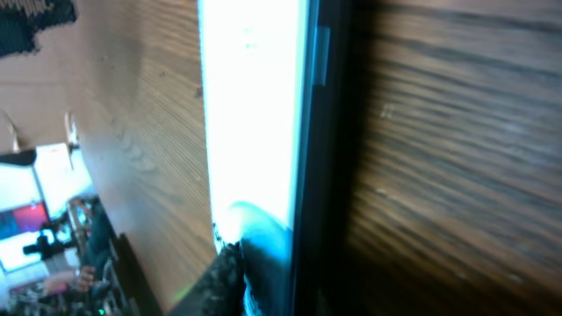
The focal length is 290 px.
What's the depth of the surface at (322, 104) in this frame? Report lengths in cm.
6.0 cm

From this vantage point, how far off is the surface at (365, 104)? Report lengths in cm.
6.9 cm

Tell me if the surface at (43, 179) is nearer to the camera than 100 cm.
Nope

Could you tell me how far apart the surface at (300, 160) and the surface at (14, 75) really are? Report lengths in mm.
819 mm

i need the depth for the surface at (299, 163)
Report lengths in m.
0.065 m

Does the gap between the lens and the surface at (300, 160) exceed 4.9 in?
Nope

